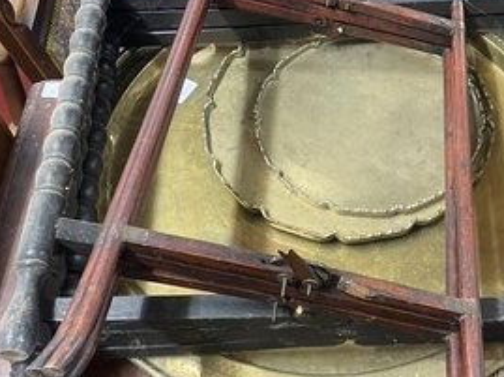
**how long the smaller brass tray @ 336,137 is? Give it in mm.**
343

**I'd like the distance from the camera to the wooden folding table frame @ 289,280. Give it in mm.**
966

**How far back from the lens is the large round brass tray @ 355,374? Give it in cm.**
107.5

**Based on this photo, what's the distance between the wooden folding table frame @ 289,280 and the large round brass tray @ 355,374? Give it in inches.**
6.7

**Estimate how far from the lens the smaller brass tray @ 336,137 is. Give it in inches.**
48.2

